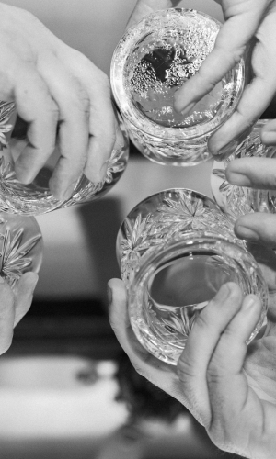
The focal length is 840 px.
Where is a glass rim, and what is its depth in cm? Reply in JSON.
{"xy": [135, 113], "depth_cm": 50.0}
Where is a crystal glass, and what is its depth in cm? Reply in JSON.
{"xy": [179, 266], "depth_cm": 47.0}
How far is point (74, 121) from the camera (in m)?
0.479
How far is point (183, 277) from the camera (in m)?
0.475
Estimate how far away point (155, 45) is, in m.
0.499
